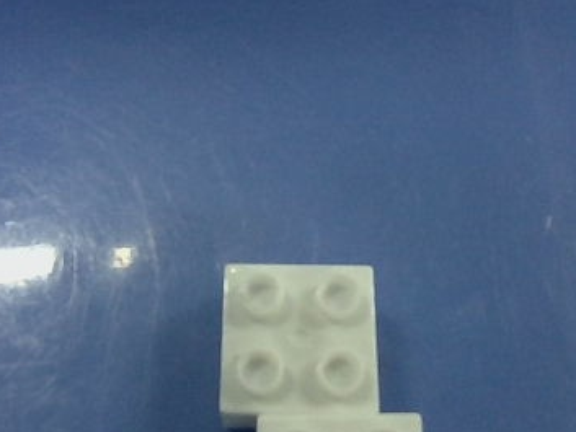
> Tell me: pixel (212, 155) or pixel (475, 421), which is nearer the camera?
pixel (475, 421)
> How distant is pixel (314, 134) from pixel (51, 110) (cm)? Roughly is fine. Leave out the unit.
7
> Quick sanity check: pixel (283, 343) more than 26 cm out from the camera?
no
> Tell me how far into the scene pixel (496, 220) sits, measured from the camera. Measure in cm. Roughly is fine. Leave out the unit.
19
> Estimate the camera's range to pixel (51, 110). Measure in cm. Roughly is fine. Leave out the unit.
20
